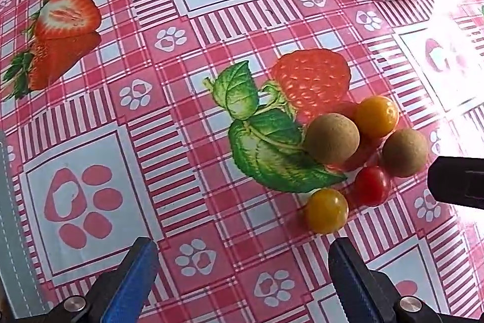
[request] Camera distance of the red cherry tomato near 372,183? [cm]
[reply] About 14.0 cm.
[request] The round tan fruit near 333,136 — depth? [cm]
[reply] About 13.9 cm.
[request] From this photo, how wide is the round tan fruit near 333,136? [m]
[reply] About 0.026 m.
